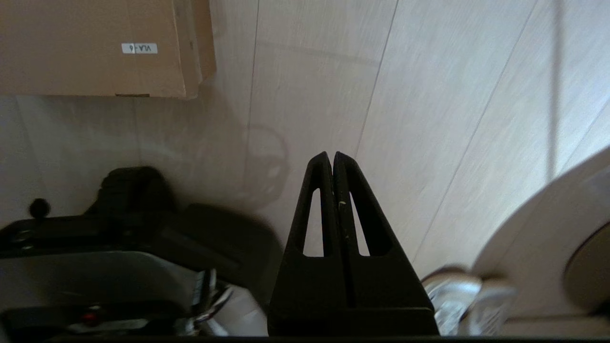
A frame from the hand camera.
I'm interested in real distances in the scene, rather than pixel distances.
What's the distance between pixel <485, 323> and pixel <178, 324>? 25.6 in or so.
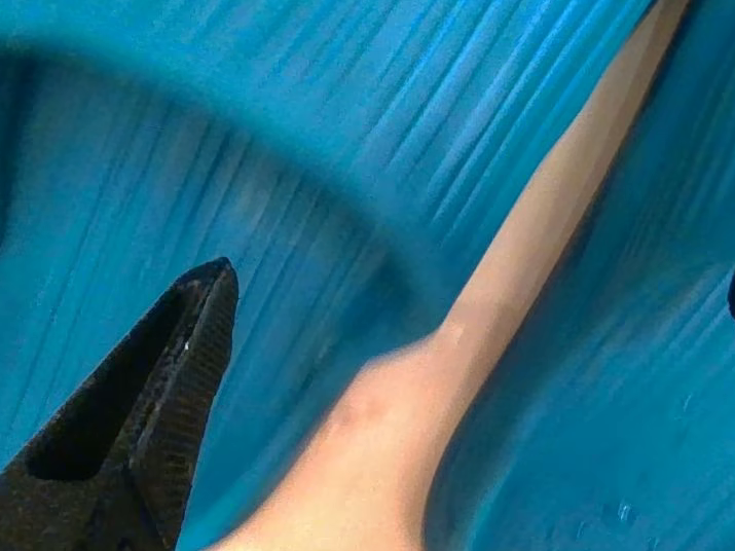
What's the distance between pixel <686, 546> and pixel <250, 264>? 5.7 in or so.
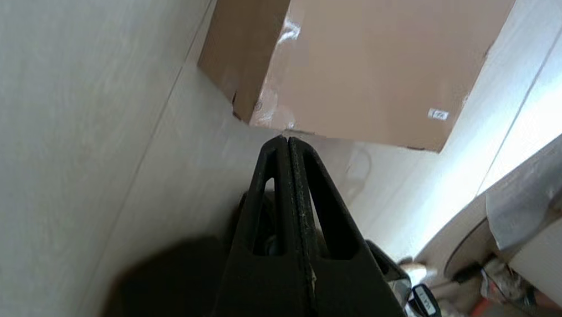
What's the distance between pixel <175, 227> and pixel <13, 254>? 8.6 in or so.
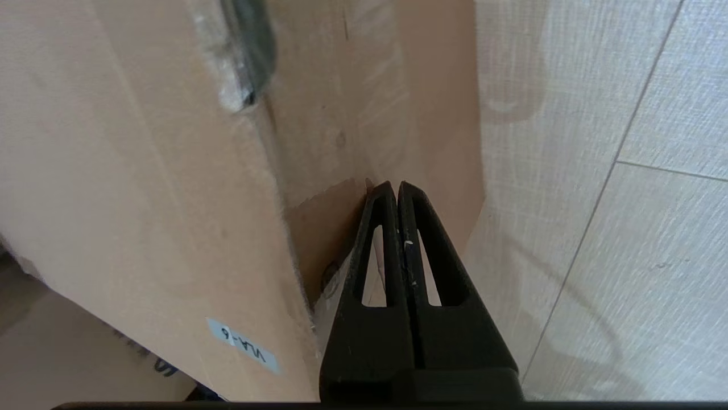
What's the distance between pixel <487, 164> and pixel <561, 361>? 7.5 in or so.
